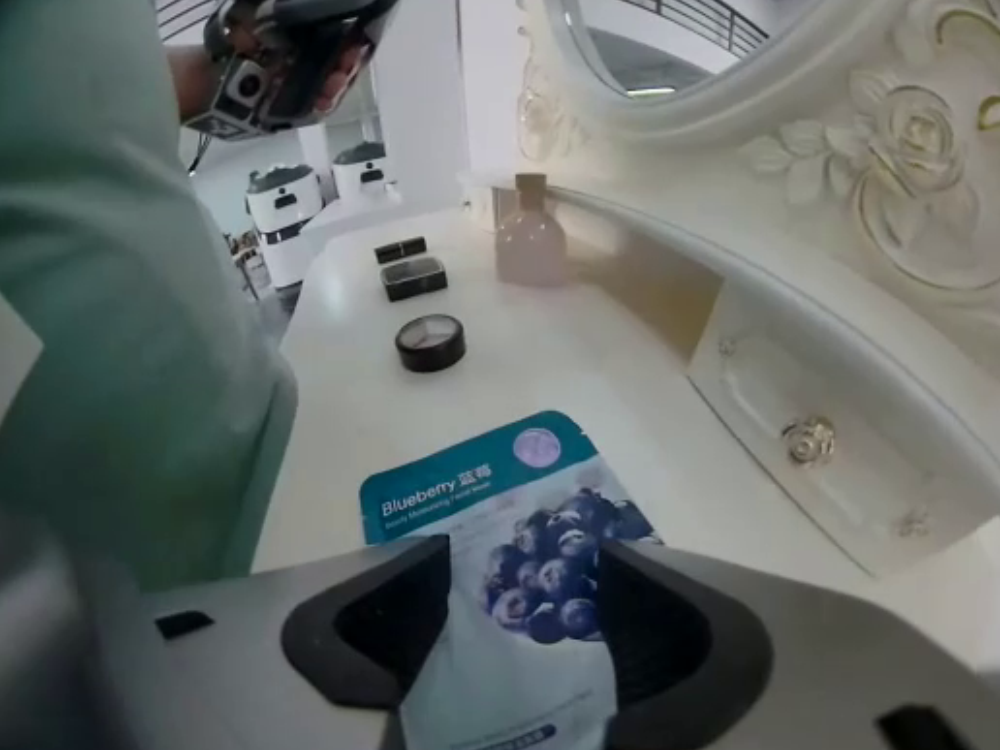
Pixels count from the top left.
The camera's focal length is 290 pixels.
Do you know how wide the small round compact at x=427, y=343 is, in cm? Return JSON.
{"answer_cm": 5}
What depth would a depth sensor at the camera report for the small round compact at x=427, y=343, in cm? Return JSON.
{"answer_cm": 19}
